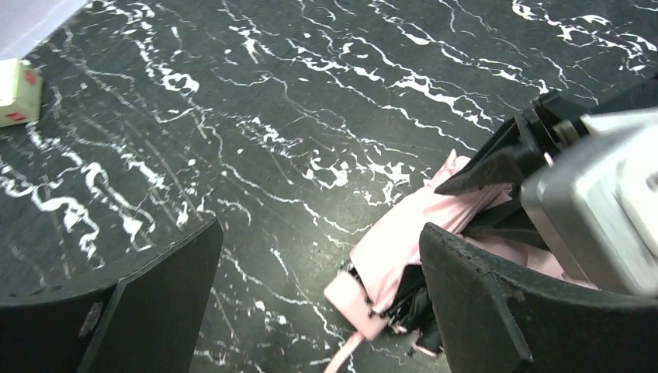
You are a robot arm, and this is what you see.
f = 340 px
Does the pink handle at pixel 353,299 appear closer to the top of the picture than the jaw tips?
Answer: No.
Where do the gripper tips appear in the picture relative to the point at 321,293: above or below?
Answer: Above.
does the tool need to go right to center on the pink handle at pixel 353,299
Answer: Yes.
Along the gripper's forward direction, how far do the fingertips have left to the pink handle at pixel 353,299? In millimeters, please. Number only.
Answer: 13
